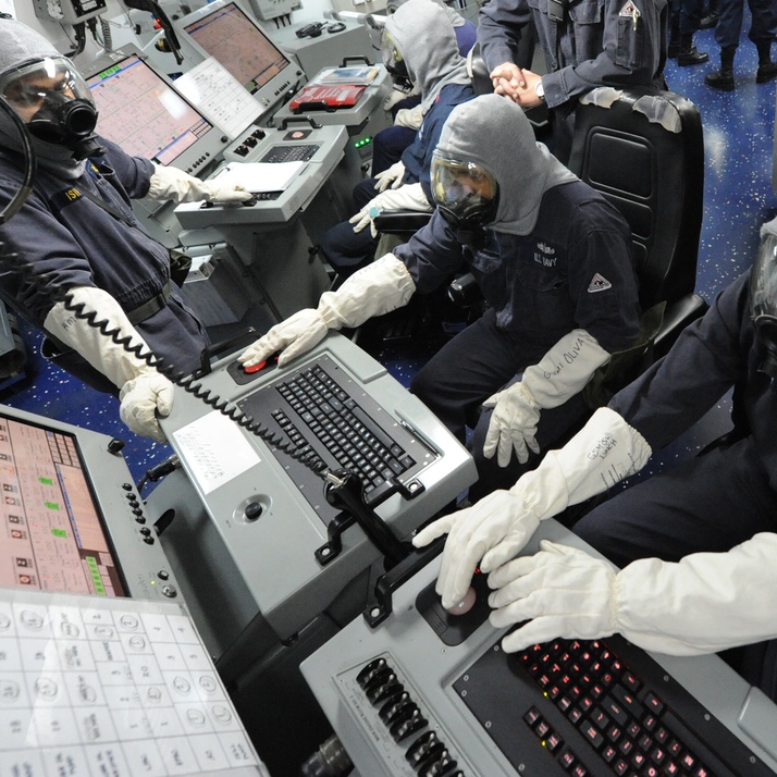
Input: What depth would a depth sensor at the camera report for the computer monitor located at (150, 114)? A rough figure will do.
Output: 7 feet.
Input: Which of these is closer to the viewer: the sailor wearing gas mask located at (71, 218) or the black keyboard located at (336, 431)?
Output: The black keyboard.
